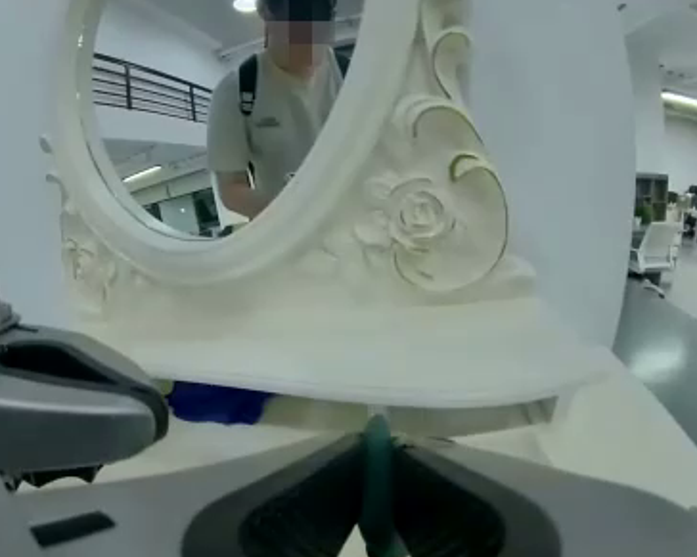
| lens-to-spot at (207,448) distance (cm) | 26.0 |
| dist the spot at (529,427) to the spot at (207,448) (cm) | 31.5 |
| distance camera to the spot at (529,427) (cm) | 20.7 |
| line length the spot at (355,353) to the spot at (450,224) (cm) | 14.3 |
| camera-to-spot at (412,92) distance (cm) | 23.1 |
